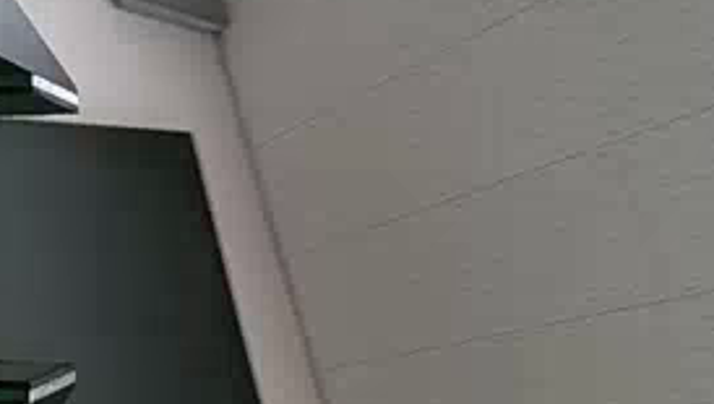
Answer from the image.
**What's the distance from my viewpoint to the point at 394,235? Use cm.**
126.0 centimeters.

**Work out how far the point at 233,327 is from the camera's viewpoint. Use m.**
1.131 meters.

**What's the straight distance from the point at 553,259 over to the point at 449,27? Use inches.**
20.0 inches.

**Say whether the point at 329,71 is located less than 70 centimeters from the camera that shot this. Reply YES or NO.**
NO.

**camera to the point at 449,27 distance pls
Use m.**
1.180 meters.

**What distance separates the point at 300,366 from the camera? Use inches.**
52.7 inches.

